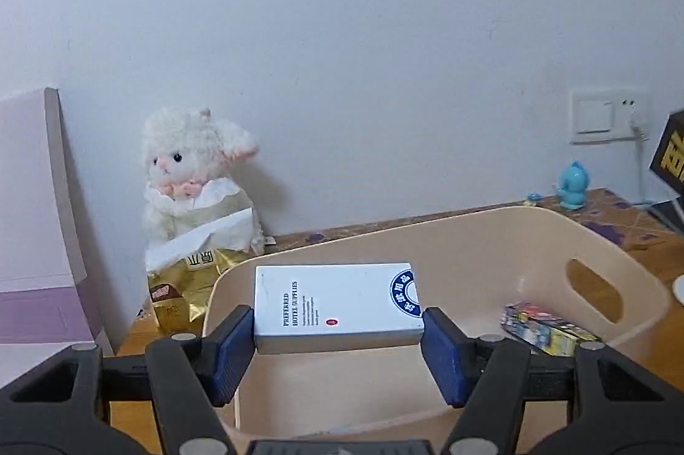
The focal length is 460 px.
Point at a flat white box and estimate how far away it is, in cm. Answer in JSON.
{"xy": [336, 305], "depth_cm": 14.4}
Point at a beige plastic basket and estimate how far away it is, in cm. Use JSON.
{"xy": [617, 264], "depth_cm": 29.2}
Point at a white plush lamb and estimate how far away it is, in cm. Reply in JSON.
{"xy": [194, 187], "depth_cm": 52.9}
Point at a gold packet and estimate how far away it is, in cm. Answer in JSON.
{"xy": [185, 298], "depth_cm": 43.5}
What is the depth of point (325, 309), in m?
0.14
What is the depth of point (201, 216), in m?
0.52
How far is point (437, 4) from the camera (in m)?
0.58
